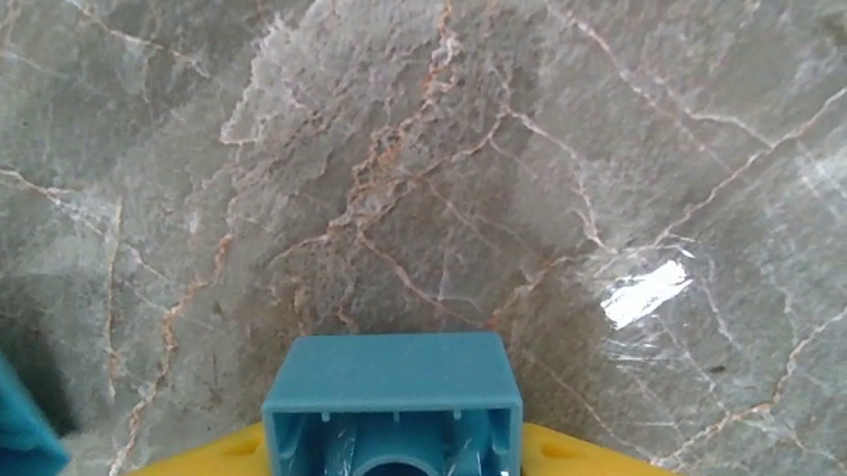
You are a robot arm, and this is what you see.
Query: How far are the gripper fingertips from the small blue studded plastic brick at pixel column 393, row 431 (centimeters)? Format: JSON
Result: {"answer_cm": 2}
